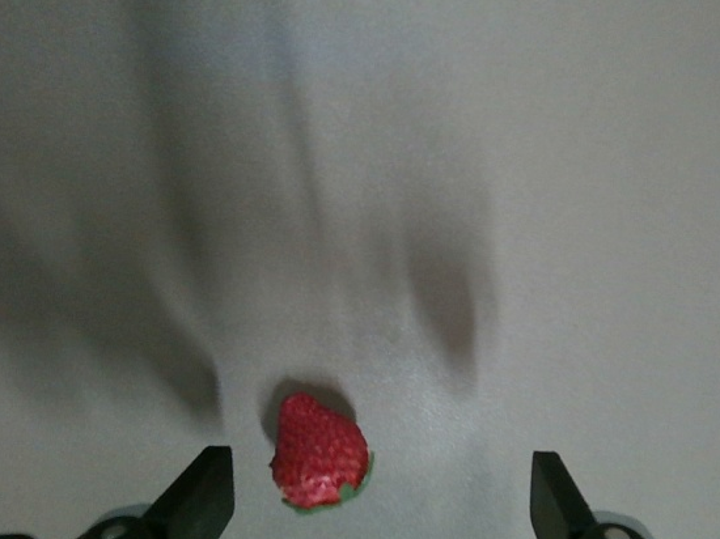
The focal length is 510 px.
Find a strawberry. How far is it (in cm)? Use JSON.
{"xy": [322, 459], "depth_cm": 15.2}
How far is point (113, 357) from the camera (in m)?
0.152
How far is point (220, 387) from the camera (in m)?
0.161
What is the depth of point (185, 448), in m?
0.165
